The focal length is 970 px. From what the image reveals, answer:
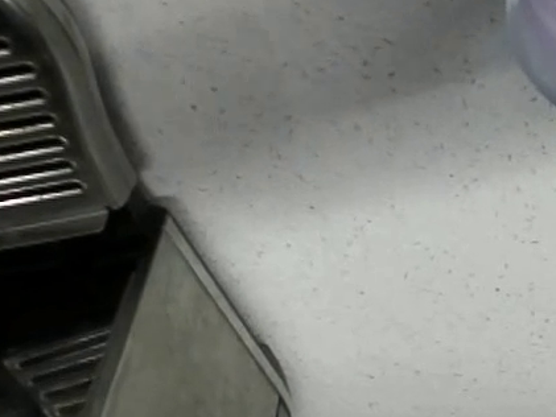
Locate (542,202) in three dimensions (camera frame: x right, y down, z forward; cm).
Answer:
(12.5, -0.4, 45.0)

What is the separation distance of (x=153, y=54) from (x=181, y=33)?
17mm

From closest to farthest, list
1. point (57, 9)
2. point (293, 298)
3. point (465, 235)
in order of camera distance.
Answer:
point (57, 9) → point (465, 235) → point (293, 298)

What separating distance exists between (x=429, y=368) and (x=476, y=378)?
1.10 inches

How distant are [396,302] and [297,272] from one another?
2.13 inches

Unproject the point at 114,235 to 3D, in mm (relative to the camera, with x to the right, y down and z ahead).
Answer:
(-70, 13, 458)

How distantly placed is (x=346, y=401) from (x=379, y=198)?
0.523 ft

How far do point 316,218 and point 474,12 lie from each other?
134mm

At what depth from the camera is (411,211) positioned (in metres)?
0.47

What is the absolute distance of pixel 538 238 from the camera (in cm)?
46.5

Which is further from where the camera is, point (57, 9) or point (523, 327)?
point (523, 327)

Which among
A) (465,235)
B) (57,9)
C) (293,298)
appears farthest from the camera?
(293,298)

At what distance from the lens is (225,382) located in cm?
47.5

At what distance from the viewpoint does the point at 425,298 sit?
504mm

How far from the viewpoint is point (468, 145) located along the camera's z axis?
0.43 meters

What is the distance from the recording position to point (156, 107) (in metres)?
0.45

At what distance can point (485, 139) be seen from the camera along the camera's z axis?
0.43 metres

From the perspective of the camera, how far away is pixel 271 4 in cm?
40.6

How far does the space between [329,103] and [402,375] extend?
0.19 metres

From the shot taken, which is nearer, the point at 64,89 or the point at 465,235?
the point at 64,89

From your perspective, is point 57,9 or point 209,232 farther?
point 209,232

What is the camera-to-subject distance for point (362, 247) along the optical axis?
0.49 metres

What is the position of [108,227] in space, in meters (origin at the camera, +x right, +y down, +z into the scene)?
(-0.072, 0.009, 0.458)
